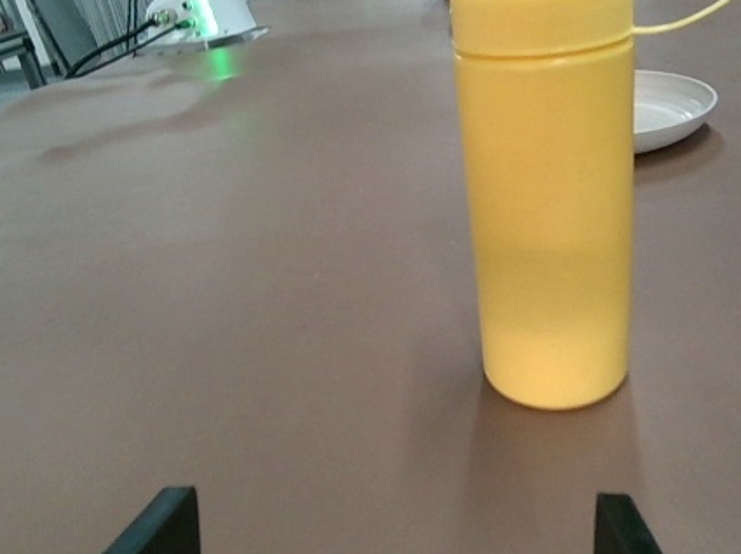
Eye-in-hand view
Along the gripper's pointing direction, would the bottle at (544,61) lie beyond a 3.4 centimetres advance? Answer yes or no. yes
How far sideways must you move the gripper to be aligned with the bottle at (544,61), in cm? Reply in plain English. From here, 4.1 centimetres to the right.
how much up/down does the arm need to go, in the gripper's own frame, to face the bottle at (544,61) straight on
Give it in cm. Reply in plain English. It's 11.5 centimetres up.
